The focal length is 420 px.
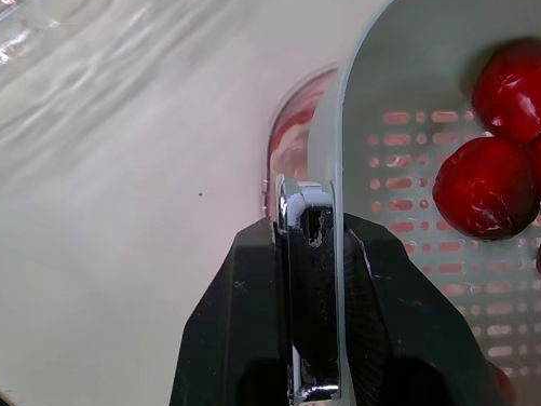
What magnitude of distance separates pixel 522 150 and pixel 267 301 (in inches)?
3.96

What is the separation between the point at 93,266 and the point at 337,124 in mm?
175

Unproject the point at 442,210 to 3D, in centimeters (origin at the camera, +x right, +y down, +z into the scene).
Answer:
(5.2, 0.2, 12.8)

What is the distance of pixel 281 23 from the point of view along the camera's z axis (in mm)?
230

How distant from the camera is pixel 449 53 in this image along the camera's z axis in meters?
0.119

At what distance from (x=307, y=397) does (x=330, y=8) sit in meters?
0.214

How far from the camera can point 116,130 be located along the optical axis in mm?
217

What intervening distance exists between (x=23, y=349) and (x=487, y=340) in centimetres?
20.6

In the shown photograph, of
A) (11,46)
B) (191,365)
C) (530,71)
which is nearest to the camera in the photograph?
(191,365)

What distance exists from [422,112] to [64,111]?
0.175 meters

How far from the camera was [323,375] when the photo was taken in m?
0.076

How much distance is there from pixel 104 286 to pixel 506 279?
179 millimetres

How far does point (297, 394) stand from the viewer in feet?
0.251

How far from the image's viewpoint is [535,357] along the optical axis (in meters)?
0.138

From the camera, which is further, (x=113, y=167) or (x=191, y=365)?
(x=113, y=167)

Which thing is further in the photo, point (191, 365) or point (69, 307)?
point (69, 307)

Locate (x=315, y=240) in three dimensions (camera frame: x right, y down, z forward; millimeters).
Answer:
(8, 7, 79)

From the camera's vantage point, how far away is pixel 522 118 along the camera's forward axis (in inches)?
4.74

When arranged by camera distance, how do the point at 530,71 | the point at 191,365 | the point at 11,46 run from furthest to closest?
the point at 11,46 → the point at 530,71 → the point at 191,365

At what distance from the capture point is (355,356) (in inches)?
2.83

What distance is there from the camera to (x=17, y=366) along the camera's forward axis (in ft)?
0.677

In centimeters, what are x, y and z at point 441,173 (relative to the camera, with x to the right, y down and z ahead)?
(5.2, -0.9, 12.9)

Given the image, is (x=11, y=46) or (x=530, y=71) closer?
(x=530, y=71)
